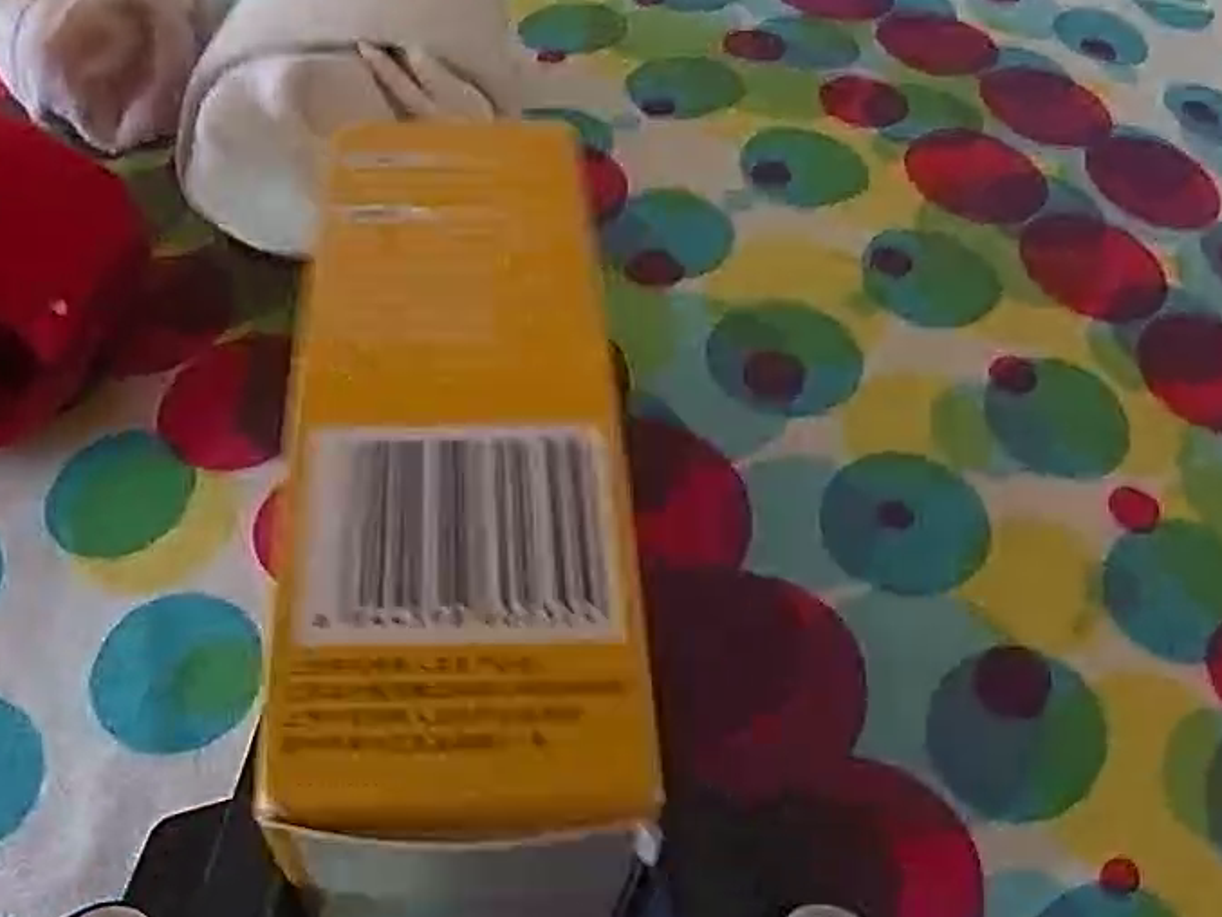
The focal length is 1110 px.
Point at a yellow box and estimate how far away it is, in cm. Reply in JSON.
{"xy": [459, 780], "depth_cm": 7.7}
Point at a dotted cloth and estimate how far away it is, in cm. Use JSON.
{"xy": [1161, 520], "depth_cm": 13.7}
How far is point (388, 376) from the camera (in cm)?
9.8
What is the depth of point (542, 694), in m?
0.080
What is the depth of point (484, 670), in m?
0.081
